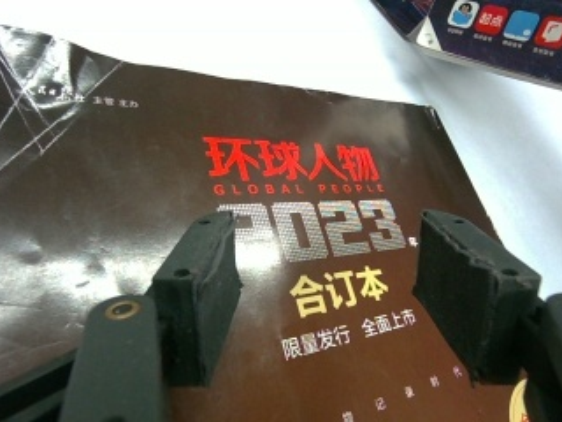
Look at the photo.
I wonder if the spot at pixel (72, 310) is further away from the camera than the dark glossy magazine at (146, 197). True or false?

false

I wonder if the spot at pixel (160, 294) is further away from the camera than the spot at pixel (164, 203). True or false?

false

I wonder if the spot at pixel (278, 324) is further away from the camera than the spot at pixel (541, 327). True or false?

true

What's the 3D distance the spot at pixel (278, 324) to the dark glossy magazine at (146, 197)? No need to be exact.

Best guess: 0.06 m.

How far off is the spot at pixel (16, 55) from whoever took this picture? No need to be exact.

I'd say 0.11 m.

